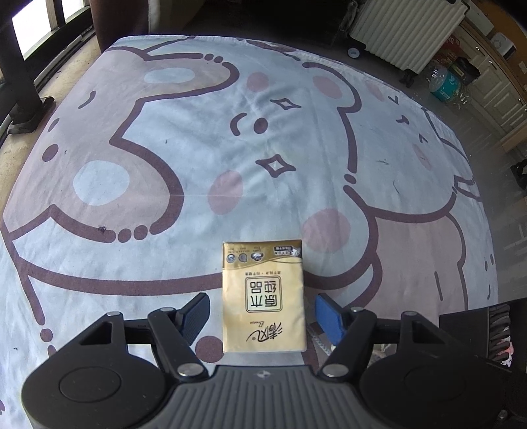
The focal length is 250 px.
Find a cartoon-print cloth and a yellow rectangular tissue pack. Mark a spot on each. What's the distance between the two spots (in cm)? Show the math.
Cartoon-print cloth: at (181, 146), depth ≈ 21.3 cm
Yellow rectangular tissue pack: at (262, 274), depth ≈ 15.9 cm
Offset in the image plane ≈ 13.5 cm
Depth offset = 21.3 − 15.9 = 5.4 cm
Total distance = √(offset in the image plane² + depth offset²) = √(13.5² + 5.4²) = 14.5 cm
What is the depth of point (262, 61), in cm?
28.3
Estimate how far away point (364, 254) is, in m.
0.217
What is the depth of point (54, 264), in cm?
15.5
